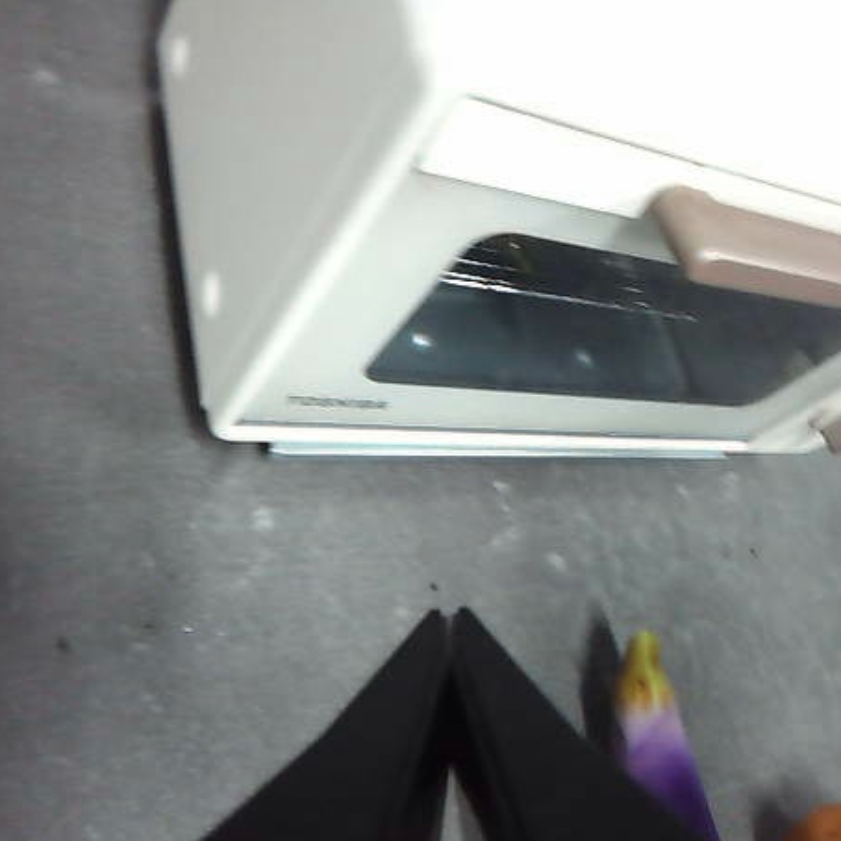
Compute the x-y correction (end-effector frame, no approach) needed to point the gripper at the oven at x=308, y=225. I need it in cm. Answer in a sentence. The end effector points straight at the oven at x=308, y=225 after shifting 4 cm to the left and 4 cm up.
How far away does the oven at x=308, y=225 sit from the point where this was shot in cm? Answer in a sentence. From where the picture was taken, the oven at x=308, y=225 is about 24 cm away.
